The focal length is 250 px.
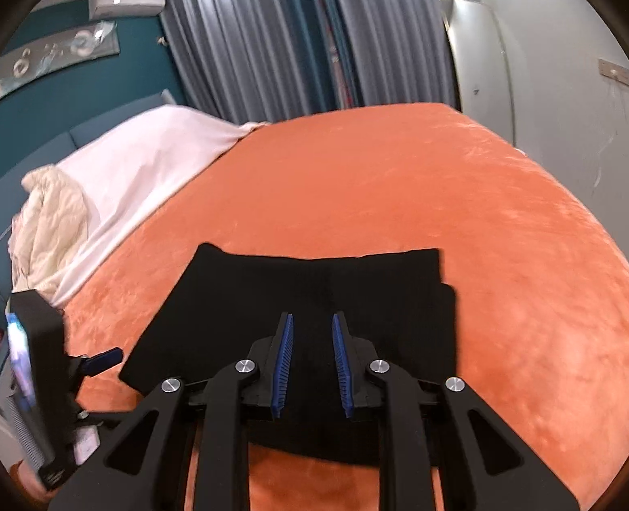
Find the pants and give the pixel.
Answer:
(274,299)

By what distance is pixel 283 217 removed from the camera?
16.02 inches

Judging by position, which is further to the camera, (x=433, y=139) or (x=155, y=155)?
(x=155, y=155)

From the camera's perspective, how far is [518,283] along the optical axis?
0.197 meters

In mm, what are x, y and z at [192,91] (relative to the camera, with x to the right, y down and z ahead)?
(-1190, -1596, 1811)

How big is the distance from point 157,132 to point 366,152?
34.17 inches

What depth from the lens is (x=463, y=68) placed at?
1.357 meters

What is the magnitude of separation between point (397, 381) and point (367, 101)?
6.484ft

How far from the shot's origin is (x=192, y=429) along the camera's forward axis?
5.9 centimetres

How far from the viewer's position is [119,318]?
0.965ft

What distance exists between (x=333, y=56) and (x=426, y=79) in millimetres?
721

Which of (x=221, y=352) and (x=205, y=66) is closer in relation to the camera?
(x=221, y=352)

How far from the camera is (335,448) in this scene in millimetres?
135

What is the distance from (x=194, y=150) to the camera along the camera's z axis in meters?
0.955

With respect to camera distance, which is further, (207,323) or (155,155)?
(155,155)

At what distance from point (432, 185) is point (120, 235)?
84.2cm

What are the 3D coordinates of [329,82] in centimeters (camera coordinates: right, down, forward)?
(11.8, -133.0, 157.2)

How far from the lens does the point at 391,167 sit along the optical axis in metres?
0.478
